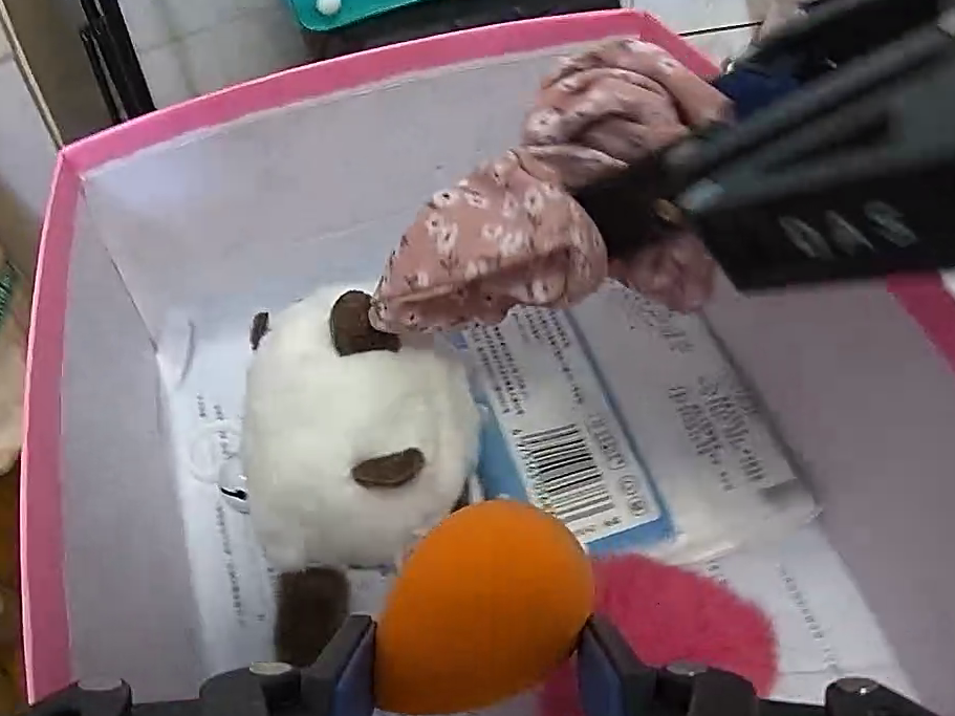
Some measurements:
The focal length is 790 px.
(1) Which side edge of the image is the red fuzzy ball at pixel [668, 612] not nearer to than the orange egg-shaped sponge, left or right? Format: JSON
Solution: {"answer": "left"}
(2) Exchanging the red fuzzy ball with the orange egg-shaped sponge, does the red fuzzy ball travel toward the image's left or right side? Format: JSON
Solution: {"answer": "left"}
(3) After a horizontal flip of the picture, which one should I tell a viewer is the rightmost, the floral pink scrunchie or the white plush panda? Format: JSON
Solution: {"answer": "the white plush panda"}
(4) Seen from the camera, does reaching the floral pink scrunchie from its left put the hand between the white plush panda and the floral pink scrunchie? Format: JSON
Solution: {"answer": "yes"}
